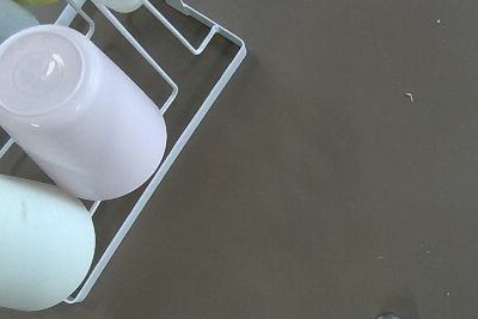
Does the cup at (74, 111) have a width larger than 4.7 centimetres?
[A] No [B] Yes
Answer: [B]
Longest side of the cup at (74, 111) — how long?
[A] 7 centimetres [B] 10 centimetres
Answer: [B]
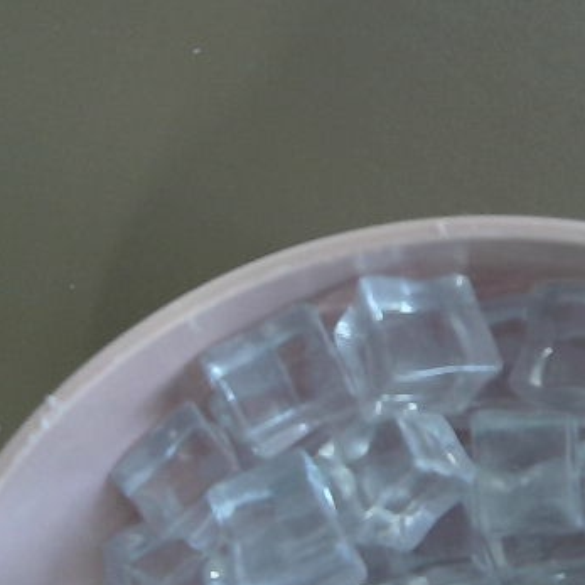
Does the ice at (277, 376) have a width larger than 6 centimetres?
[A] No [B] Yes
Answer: [A]
